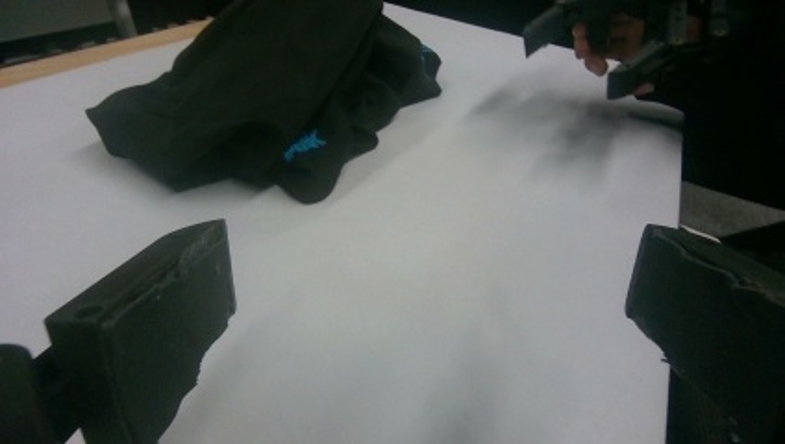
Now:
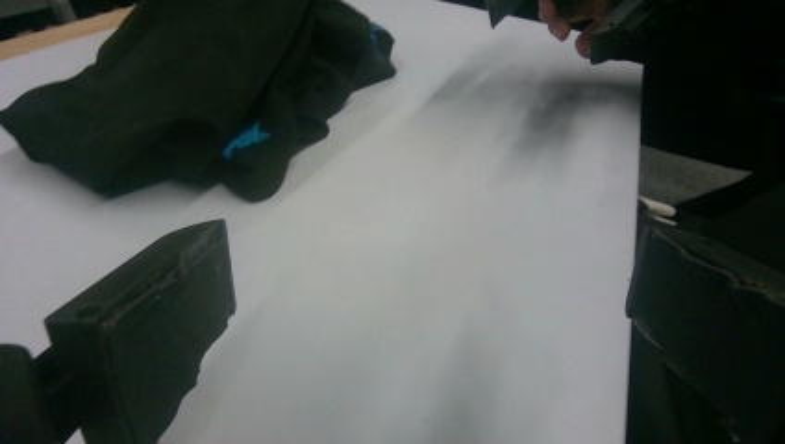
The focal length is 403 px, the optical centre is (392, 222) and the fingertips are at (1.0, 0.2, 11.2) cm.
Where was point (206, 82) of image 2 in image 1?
[274, 91]
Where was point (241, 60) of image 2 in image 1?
[307, 72]
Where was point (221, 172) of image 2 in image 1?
[277, 175]
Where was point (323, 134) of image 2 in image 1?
[372, 144]
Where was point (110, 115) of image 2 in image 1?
[185, 116]
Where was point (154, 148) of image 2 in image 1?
[223, 148]
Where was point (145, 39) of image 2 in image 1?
[217, 51]
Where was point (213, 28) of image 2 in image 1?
[282, 43]
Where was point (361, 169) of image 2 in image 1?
[408, 179]
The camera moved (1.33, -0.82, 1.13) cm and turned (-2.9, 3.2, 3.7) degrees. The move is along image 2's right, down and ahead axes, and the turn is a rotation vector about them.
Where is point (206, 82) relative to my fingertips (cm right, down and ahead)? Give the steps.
Same point in image 1: (274, 91)
Lens distortion: small
With the camera's turn undone = (274, 91) rotated by (2.9, -3.2, -3.7) degrees = (238, 74)
Disparity in x = 238 − 206 = 32 px
Pixels from centre = 238 − 392 = -154 px
Depth = (focal length × move right − pixels from centre × move ahead) ÷ disparity = (403 × 1.33 − (-154) × 1.13) ÷ 32 = (535.99 − (-174.02)) ÷ 32 = 710.01 ÷ 32 = 22.2 cm
Right of the camera = (x − centre x) × depth ÷ focal length = (206 − 392) × 22.2 ÷ 403 = -10.2 cm
Down from the camera = (y − centre y) × depth ÷ focal length = (82 − 222) × 22.2 ÷ 403 = -7.7 cm
From the fingertips = (right, down, depth) − fingertips = (-10.2, -7.7, 22.2) − (1.0, 0.2, 11.2) = (-11.2, -7.9, 11.0) cm
Is that point where the fingertips would close? no
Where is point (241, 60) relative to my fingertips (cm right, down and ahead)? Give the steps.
Same point in image 1: (307, 72)
Lens distortion: small
With the camera's turn undone = (307, 72) rotated by (2.9, -3.2, -3.7) degrees = (271, 53)
Disparity in x = 271 − 241 = 30 px
Pixels from centre = 271 − 392 = -121 px
Depth = (focal length × move right − pixels from centre × move ahead) ÷ disparity = (403 × 1.33 − (-121) × 1.13) ÷ 30 = (535.99 − (-136.73)) ÷ 30 = 672.72 ÷ 30 = 22.4 cm
Right of the camera = (x − centre x) × depth ÷ focal length = (241 − 392) × 22.4 ÷ 403 = -8.4 cm
Down from the camera = (y − centre y) × depth ÷ focal length = (60 − 222) × 22.4 ÷ 403 = -9.0 cm
From the fingertips = (right, down, depth) − fingertips = (-8.4, -9.0, 22.4) − (1.0, 0.2, 11.2) = (-9.4, -9.2, 11.2) cm
Is that point where the fingertips would close? no
